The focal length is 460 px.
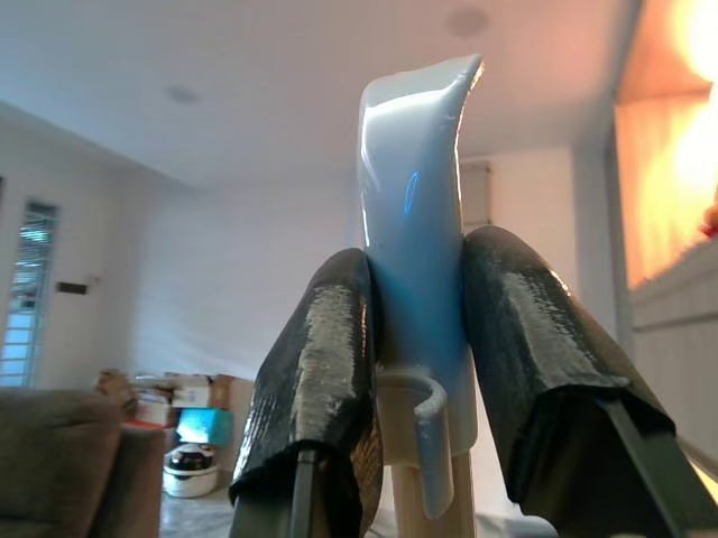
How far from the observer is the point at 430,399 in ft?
0.272

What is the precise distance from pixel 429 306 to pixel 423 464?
29 millimetres

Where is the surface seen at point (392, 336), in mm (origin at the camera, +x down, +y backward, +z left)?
(15, -91, -6)

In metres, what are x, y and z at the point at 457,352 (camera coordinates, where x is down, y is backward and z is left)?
(0.017, -0.088, -0.019)

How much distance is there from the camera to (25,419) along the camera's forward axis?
33.69 inches

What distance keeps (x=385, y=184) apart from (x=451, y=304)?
28 millimetres

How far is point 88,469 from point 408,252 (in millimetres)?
1008

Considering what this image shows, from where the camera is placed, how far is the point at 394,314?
0.090m

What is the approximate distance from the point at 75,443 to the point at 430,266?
1004 mm

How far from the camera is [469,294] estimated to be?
83 mm

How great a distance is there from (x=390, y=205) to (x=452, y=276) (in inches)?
0.75

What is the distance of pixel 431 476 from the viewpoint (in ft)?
0.271

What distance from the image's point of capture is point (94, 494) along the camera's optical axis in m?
0.854

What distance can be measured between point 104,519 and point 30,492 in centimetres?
14.2

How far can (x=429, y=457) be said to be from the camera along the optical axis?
81 mm

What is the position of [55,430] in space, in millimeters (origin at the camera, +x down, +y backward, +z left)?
(315, -851, 572)

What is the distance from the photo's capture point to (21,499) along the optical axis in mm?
802

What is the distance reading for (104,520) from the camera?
0.871 m
